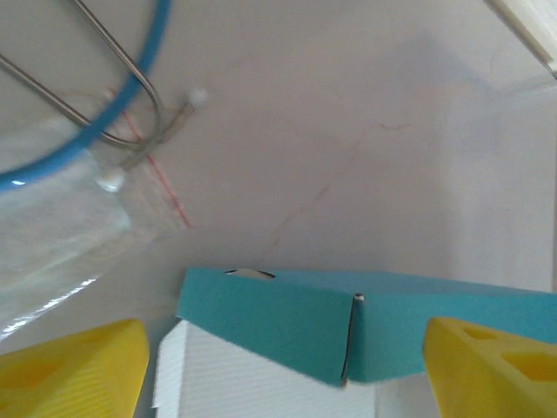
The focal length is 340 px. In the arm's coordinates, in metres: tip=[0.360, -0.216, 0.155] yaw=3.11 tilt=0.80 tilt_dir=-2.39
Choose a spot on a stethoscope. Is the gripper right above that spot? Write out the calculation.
Stethoscope: pixel (14, 178)
Going straight down, the gripper lands at: (151, 285)
Error right in the image ≈ -0.066 m
Error up in the image ≈ 0.056 m
Image right, in the arm's axes = (cos(yaw), sin(yaw)) = (cos(3.11), sin(3.11)) = (-1.000, 0.032)
Image up, in the arm's axes = (-sin(yaw), cos(yaw)) = (-0.032, -1.000)
Move = error right × image right + error up × image up = -0.066 × (-1.000, 0.032) + 0.056 × (-0.032, -1.000) = (0.064, -0.058) m
Target = tip + move = (0.360, -0.216) + (0.064, -0.058) = (0.424, -0.274) m
Length of the move = √(0.064² + (-0.058)²) = 0.086 m
Lined up (within 0.02 m)? 0.086 ≥ 0.02, so no
